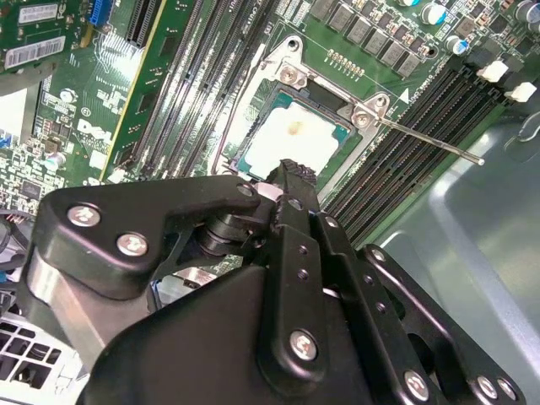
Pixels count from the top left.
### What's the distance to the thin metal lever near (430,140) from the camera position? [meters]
0.190 m.

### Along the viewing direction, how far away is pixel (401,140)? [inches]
7.6 in.

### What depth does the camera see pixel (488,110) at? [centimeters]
17.9 cm.

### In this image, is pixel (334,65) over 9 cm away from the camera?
Yes.

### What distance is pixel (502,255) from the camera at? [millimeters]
154 mm.

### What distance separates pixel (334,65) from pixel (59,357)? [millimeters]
269 mm.

